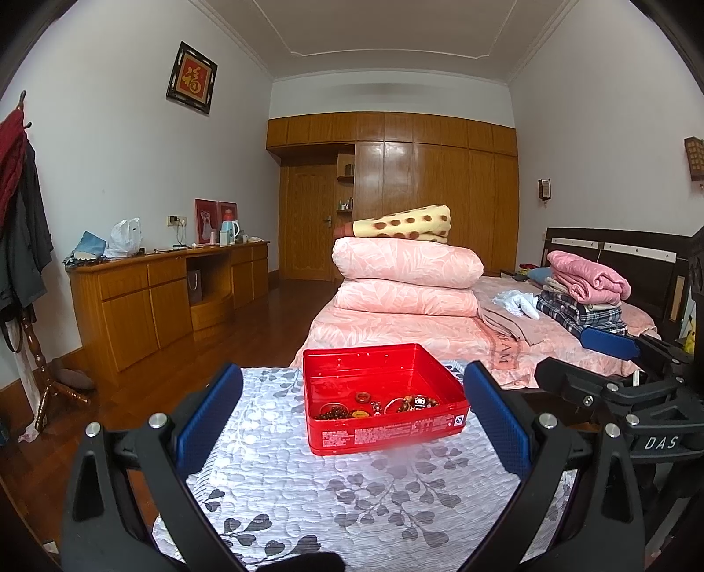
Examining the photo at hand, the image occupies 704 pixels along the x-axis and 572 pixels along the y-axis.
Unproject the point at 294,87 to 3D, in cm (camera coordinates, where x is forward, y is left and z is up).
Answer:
(330.1, 94.2, 316.5)

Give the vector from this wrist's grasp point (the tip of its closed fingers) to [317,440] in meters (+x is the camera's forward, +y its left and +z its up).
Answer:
(0.192, 0.050, -0.169)

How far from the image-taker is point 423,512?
228mm

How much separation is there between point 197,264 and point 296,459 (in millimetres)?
2248

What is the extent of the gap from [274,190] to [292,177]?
36.4 centimetres

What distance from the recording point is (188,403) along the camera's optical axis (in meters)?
0.072

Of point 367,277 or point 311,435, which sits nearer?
point 311,435

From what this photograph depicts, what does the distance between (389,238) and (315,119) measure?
3.236 meters

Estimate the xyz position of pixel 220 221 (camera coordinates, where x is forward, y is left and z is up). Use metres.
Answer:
(2.718, 1.501, 0.763)

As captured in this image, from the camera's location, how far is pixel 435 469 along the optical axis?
0.300 m

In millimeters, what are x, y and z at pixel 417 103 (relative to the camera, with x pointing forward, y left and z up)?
(3136, -908, 2657)

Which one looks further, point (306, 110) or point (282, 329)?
point (306, 110)

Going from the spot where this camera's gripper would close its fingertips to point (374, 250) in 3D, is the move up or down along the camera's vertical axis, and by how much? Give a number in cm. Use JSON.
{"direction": "up", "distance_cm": 19.7}

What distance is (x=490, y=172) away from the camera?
316.2 cm

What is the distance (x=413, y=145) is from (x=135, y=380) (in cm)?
386.6

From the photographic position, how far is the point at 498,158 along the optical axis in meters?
3.098

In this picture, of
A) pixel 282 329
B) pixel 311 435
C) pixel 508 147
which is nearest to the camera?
pixel 311 435

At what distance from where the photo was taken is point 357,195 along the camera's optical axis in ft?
11.529

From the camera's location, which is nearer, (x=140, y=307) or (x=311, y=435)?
(x=311, y=435)

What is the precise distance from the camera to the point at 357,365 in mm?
558

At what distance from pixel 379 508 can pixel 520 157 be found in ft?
13.680

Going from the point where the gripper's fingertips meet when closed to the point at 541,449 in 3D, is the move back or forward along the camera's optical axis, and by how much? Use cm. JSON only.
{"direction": "back", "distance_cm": 7.9}

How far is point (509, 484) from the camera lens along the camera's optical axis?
247mm

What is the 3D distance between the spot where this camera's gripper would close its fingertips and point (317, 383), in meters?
0.430

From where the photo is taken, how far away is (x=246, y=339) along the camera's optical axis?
185.3cm

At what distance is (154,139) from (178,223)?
2.738ft

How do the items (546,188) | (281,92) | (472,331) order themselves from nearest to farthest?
(472,331), (546,188), (281,92)
